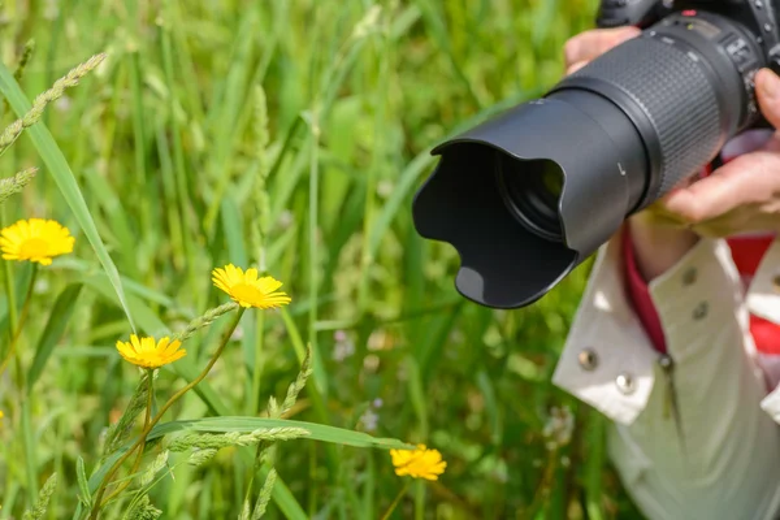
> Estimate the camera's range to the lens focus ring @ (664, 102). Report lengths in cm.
Roughly 97.3 centimeters.
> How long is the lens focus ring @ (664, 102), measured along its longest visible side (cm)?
Roughly 7.7 centimeters.
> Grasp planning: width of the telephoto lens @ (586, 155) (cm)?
Roughly 7.9 centimeters.
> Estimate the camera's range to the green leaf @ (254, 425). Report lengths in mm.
Roughly 838 millimeters.
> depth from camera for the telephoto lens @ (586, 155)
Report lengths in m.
Roughly 0.923 meters.
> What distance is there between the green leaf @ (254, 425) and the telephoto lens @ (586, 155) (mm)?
Roughly 224 millimeters.
